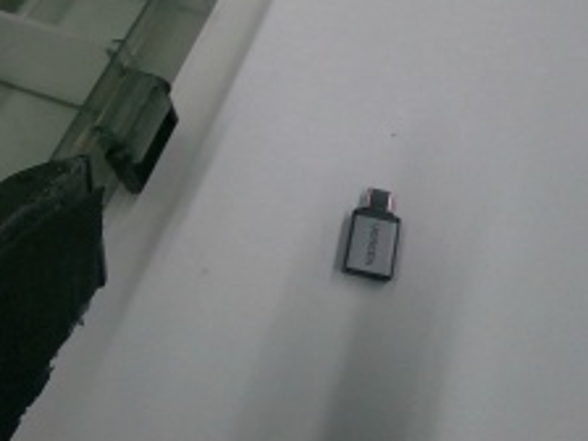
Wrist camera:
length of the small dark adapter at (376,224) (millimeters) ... 28
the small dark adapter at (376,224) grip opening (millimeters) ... 14
